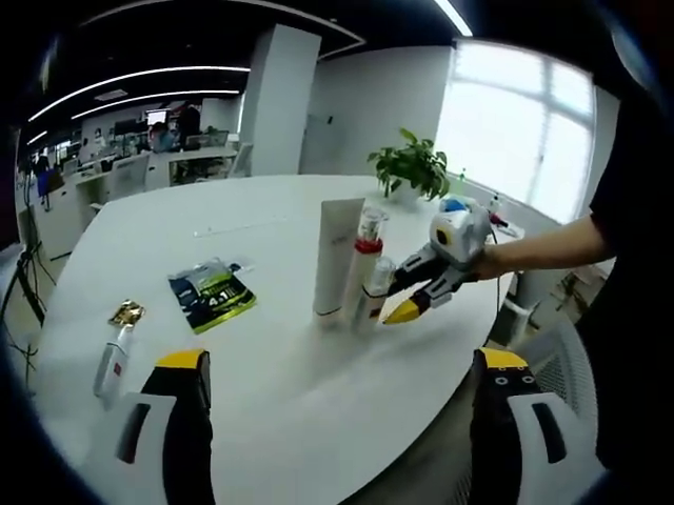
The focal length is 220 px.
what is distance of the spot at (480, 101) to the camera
Roughly 162.4 cm.
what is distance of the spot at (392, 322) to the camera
Roughly 27.7 cm.
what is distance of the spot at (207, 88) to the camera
Roughly 394.6 cm.
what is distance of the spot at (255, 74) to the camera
Roughly 216.5 cm.
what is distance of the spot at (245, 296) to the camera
Roughly 33.4 cm.
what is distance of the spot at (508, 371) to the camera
Roughly 6.9 cm.
